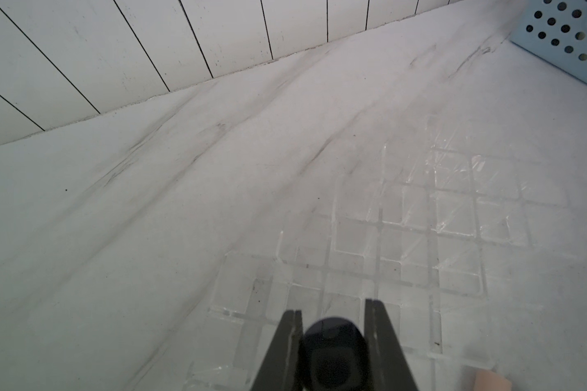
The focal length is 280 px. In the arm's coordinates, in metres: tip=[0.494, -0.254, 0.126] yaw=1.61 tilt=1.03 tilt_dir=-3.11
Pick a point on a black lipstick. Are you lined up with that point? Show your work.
Black lipstick: pixel (332, 364)
Spot straight below the gripper: (316, 320)
Gap right in the image ~ 0.005 m
Gap up in the image ~ -0.011 m
Image right, in the arm's axes = (cos(yaw), sin(yaw)) = (cos(1.61), sin(1.61)) = (-0.039, 0.999)
Image up, in the arm's axes = (-sin(yaw), cos(yaw)) = (-0.999, -0.039)
Move = gap right * image right + gap up * image up = 0.005 * (-0.039, 0.999) + (-0.011) * (-0.999, -0.039) = (0.011, 0.005) m
New position = tip + move = (0.494, -0.254) + (0.011, 0.005) = (0.505, -0.249) m
Distance to move = sqrt(0.011**2 + 0.005**2) = 0.012 m
Lined up (within 0.02 m)? 0.012 < 0.02, so yes
